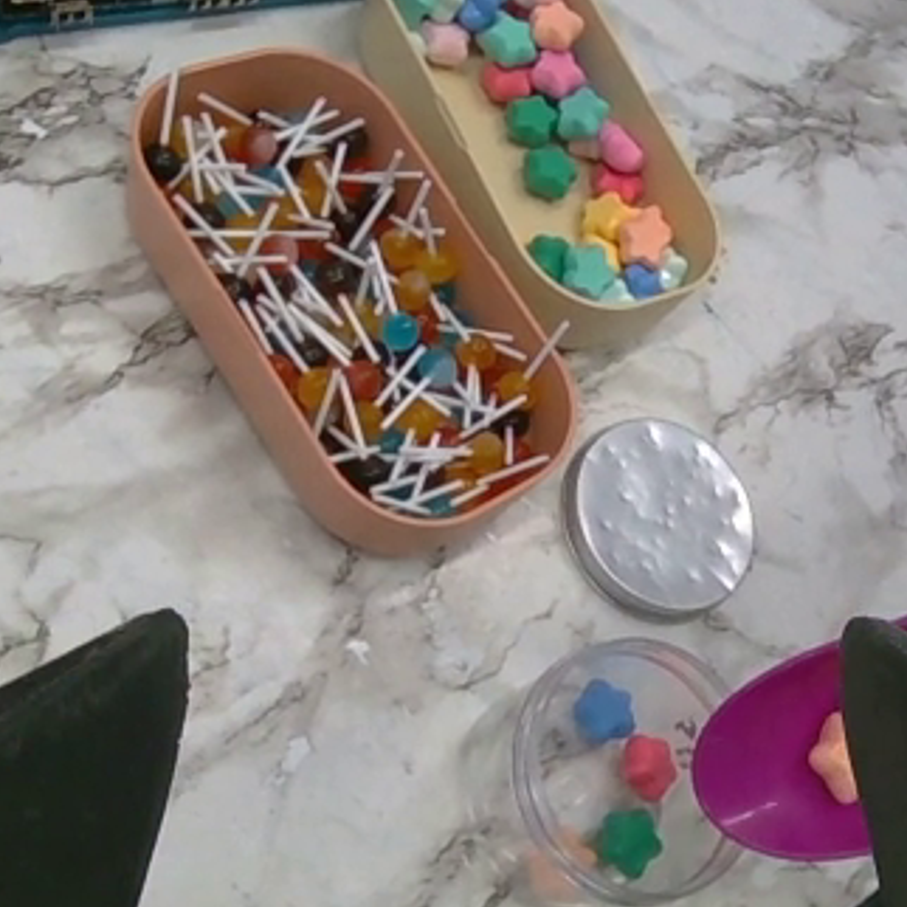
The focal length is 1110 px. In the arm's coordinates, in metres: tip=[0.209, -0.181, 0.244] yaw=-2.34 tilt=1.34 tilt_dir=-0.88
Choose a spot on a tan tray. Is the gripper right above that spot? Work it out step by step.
Tan tray: at (443, 125)
Going straight down, the gripper lands at: (230, 855)
Gap right in the image ≈ 0.040 m
Gap up in the image ≈ 0.270 m
Image right, in the arm's axes = (cos(yaw), sin(yaw)) = (cos(-2.34), sin(-2.34)) = (-0.696, -0.718)
Image up, in the arm's axes = (-sin(yaw), cos(yaw)) = (0.718, -0.696)
Move = gap right * image right + gap up * image up = 0.040 * (-0.696, -0.718) + 0.270 * (0.718, -0.696) = (0.166, -0.217) m
New position = tip + move = (0.209, -0.181) + (0.166, -0.217) = (0.375, -0.398) m
Distance to move = sqrt(0.166^2 + (-0.217)^2) = 0.273 m
Lined up (within 0.02 m)? 0.273 >= 0.02, so no
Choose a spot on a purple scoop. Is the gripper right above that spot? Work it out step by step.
Purple scoop: at (756, 784)
Going straight down, the gripper lands at: (230, 855)
Gap right in the image ≈ 0.120 m
Gap up in the image ≈ 0.011 m
Image right, in the arm's axes = (cos(yaw), sin(yaw)) = (cos(-2.34), sin(-2.34)) = (-0.696, -0.718)
Image up, in the arm's axes = (-sin(yaw), cos(yaw)) = (0.718, -0.696)
Move = gap right * image right + gap up * image up = 0.120 * (-0.696, -0.718) + 0.011 * (0.718, -0.696) = (-0.076, -0.094) m
New position = tip + move = (0.209, -0.181) + (-0.076, -0.094) = (0.133, -0.275) m
Distance to move = sqrt((-0.076)^2 + (-0.094)^2) = 0.121 m
Lined up (within 0.02 m)? 0.121 >= 0.02, so no
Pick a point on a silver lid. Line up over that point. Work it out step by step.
Silver lid: at (654, 502)
Going straight down, the gripper lands at: (230, 855)
Gap right in the image ≈ 0.148 m
Gap up in the image ≈ 0.143 m
Image right, in the arm's axes = (cos(yaw), sin(yaw)) = (cos(-2.34), sin(-2.34)) = (-0.696, -0.718)
Image up, in the arm's axes = (-sin(yaw), cos(yaw)) = (0.718, -0.696)
Move = gap right * image right + gap up * image up = 0.148 * (-0.696, -0.718) + 0.143 * (0.718, -0.696) = (0.000, -0.206) m
New position = tip + move = (0.209, -0.181) + (0.000, -0.206) = (0.209, -0.387) m
Distance to move = sqrt(0.000^2 + (-0.206)^2) = 0.206 m
Lined up before the move (within 0.02 m)? 0.206 >= 0.02, so no
